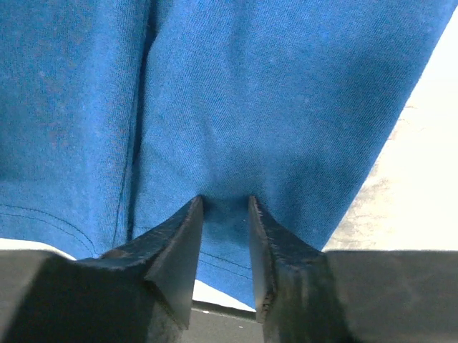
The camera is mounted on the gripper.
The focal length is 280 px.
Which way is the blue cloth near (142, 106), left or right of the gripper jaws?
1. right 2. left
2.
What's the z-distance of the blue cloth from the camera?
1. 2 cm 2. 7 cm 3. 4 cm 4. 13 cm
4.
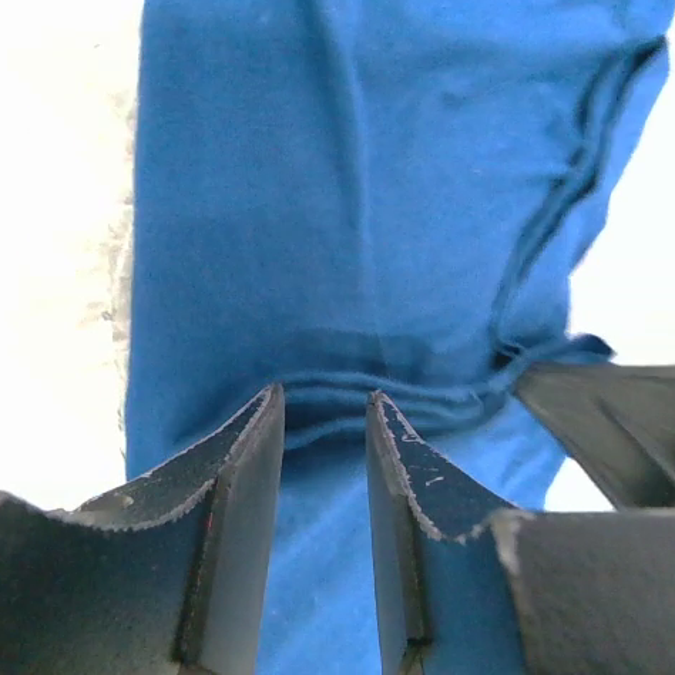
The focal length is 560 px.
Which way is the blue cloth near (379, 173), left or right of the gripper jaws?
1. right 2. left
1.
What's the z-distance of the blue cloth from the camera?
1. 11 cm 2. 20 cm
2.
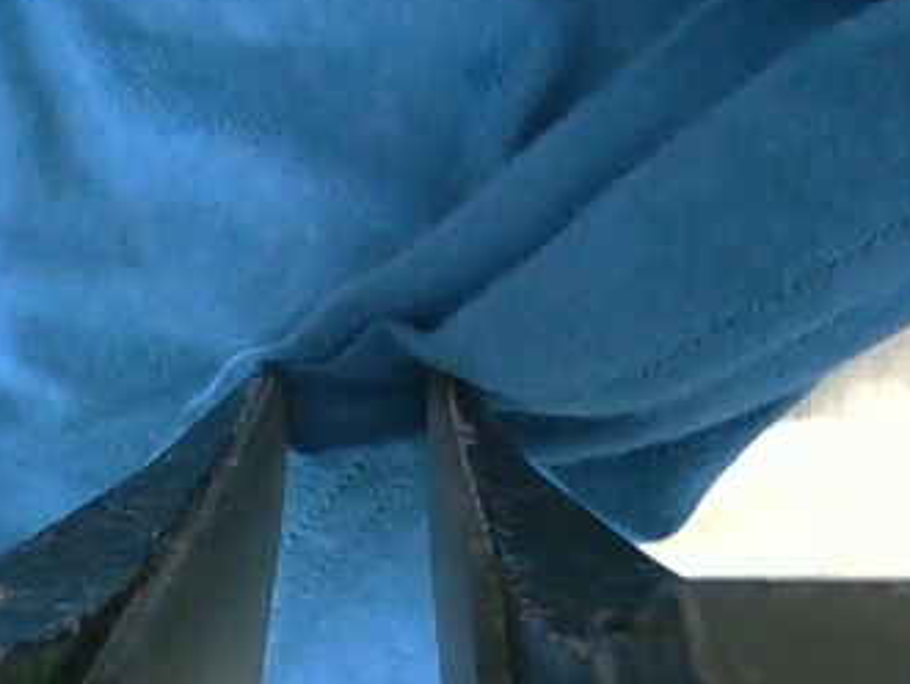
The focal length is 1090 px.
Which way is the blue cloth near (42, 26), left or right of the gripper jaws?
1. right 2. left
2.
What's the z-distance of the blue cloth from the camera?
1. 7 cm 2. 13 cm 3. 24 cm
2.
